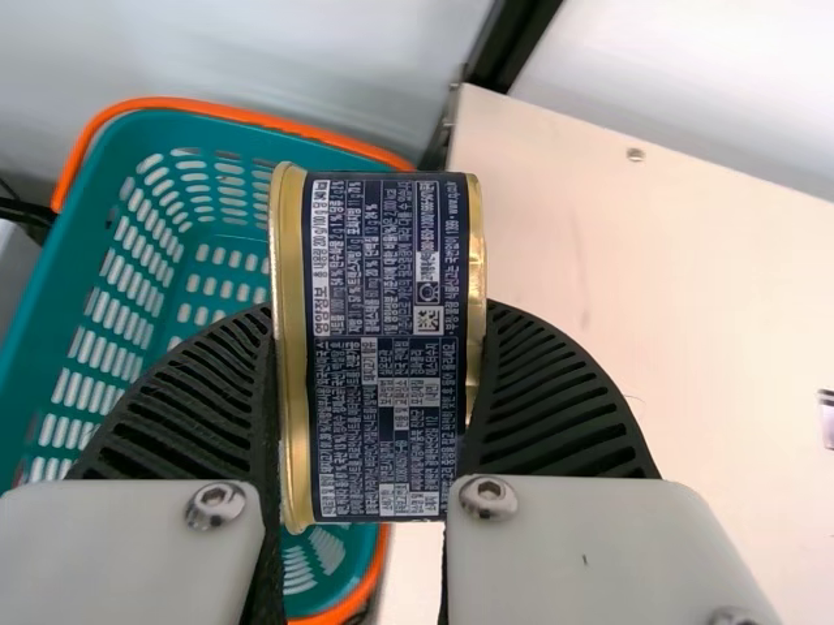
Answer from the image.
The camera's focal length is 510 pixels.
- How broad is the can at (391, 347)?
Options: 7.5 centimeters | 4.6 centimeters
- 4.6 centimeters
